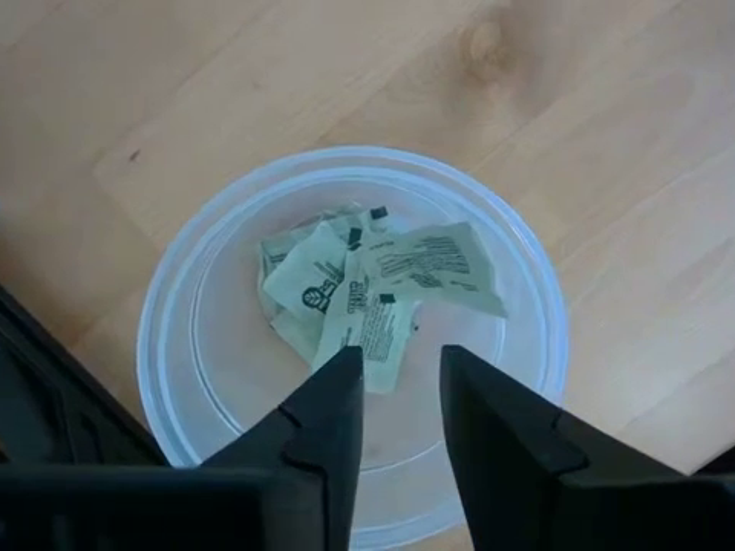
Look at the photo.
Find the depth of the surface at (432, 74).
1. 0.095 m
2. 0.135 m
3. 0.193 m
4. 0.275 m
3
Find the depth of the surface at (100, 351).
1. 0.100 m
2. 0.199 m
2
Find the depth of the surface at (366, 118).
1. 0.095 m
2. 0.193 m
2
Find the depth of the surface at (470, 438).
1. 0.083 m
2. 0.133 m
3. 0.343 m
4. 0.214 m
1
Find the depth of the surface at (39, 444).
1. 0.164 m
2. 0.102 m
1
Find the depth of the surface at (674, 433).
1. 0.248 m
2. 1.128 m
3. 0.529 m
1
